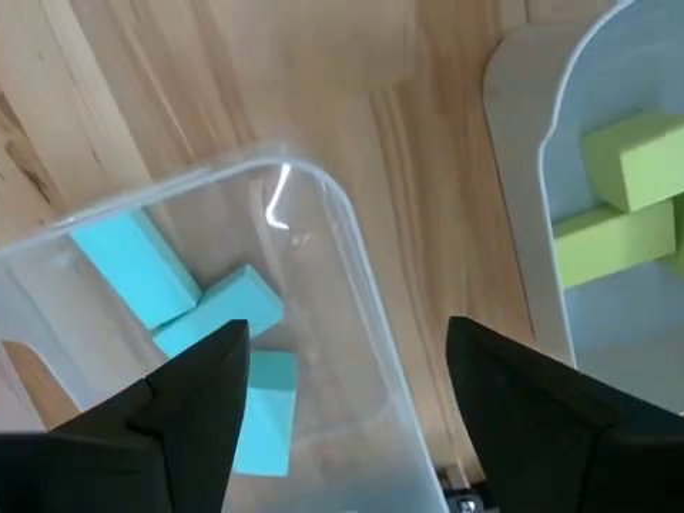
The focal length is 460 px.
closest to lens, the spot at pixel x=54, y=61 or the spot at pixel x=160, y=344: the spot at pixel x=54, y=61
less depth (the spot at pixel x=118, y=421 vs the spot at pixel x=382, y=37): the spot at pixel x=118, y=421
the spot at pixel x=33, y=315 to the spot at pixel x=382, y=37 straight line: 22 centimetres
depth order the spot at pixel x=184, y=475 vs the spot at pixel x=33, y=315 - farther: the spot at pixel x=33, y=315
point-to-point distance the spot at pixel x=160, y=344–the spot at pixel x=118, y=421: 18 centimetres
